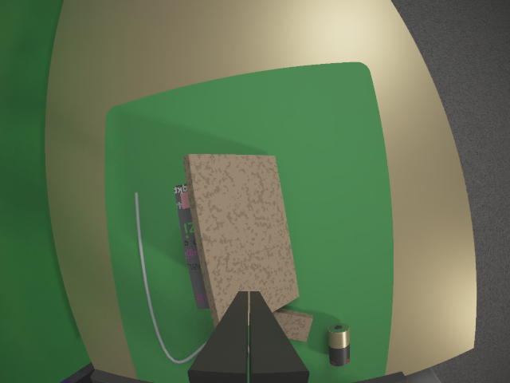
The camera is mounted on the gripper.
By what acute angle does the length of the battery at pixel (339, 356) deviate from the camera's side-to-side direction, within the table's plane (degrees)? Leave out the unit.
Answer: 82
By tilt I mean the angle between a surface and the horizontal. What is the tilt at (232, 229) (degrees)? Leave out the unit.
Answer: 55
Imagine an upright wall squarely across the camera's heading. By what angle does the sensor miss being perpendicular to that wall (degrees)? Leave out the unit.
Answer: 11
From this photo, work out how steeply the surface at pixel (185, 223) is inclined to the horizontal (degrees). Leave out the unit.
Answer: 0
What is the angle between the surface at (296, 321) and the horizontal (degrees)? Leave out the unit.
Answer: 1
